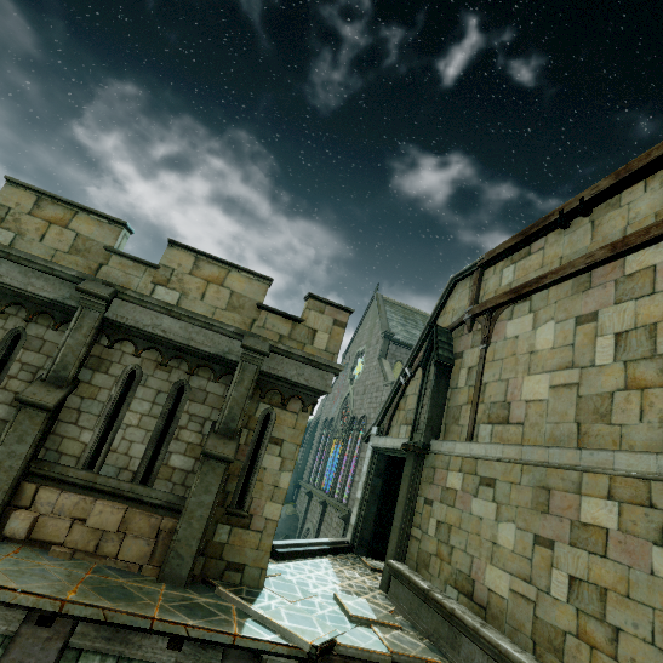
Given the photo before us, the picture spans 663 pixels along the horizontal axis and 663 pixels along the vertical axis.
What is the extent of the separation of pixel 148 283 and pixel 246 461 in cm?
456

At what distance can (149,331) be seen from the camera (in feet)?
27.5

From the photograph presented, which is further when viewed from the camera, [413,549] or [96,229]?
[413,549]

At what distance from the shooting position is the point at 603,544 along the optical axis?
5.94 metres

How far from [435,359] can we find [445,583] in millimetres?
5852

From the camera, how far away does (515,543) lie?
742cm

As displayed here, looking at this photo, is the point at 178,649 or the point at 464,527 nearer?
the point at 178,649

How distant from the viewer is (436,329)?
1289cm

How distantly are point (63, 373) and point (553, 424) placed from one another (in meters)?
9.92

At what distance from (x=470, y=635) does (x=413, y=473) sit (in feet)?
14.5

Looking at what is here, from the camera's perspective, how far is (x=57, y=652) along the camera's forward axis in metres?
5.43

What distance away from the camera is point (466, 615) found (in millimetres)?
7497

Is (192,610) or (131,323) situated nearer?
(192,610)

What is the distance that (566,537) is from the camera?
6516 millimetres

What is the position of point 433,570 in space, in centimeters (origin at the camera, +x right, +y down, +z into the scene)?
(242, 570, 936)

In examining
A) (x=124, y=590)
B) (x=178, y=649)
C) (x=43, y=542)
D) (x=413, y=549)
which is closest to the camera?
(x=178, y=649)

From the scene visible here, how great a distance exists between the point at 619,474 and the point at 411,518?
611 cm

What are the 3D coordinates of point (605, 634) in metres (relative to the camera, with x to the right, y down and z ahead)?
(3.81, 4.22, 5.50)

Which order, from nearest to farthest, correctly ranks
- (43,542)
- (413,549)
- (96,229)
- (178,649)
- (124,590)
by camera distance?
(178,649) < (124,590) < (43,542) < (96,229) < (413,549)

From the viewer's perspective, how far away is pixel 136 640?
5.93 m

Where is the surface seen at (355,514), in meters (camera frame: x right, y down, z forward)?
(0.90, 6.91, 14.74)

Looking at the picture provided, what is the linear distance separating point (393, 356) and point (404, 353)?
114 centimetres

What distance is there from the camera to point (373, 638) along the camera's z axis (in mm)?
7435
